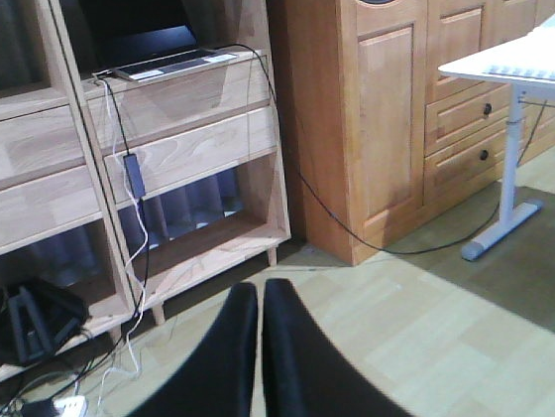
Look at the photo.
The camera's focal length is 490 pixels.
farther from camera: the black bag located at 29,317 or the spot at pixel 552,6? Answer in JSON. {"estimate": "spot at pixel 552,6"}
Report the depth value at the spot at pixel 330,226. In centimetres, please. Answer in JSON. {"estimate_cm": 172.2}
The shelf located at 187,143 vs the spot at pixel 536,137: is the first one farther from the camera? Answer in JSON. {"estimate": false}
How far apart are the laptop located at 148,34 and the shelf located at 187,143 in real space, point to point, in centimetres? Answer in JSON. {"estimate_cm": 34.0}
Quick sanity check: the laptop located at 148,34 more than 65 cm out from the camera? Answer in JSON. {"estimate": true}
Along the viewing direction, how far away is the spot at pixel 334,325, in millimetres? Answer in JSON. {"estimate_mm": 1462}
